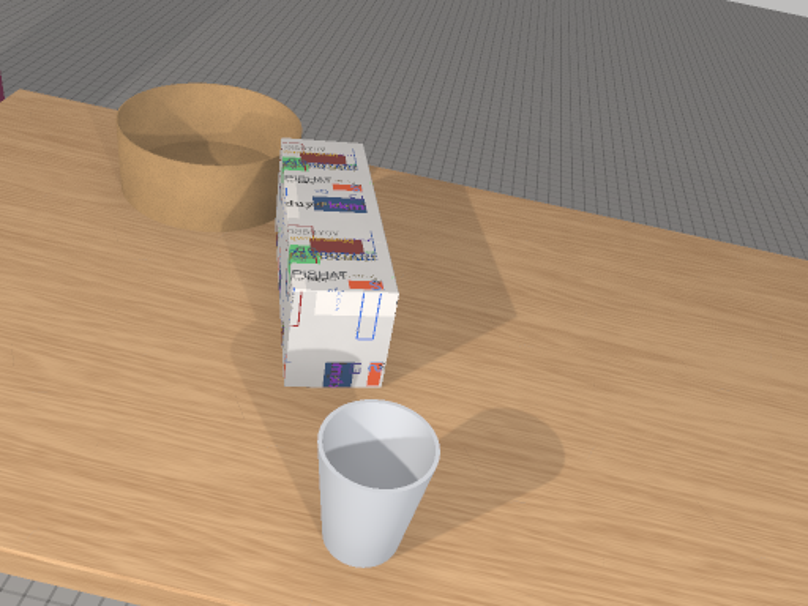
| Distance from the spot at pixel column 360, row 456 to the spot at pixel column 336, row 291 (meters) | 0.134 |
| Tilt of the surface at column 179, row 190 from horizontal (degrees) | 89 |
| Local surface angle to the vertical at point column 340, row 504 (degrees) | 7 |
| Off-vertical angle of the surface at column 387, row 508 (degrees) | 7 |
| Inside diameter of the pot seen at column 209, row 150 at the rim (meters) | 0.195 |
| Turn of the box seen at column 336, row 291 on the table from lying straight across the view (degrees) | 81 |
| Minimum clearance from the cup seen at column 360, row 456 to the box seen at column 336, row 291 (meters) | 0.111 |
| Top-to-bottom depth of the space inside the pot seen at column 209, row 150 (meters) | 0.075 |
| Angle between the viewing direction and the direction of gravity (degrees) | 53 |
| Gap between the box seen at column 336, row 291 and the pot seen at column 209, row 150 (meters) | 0.006 |
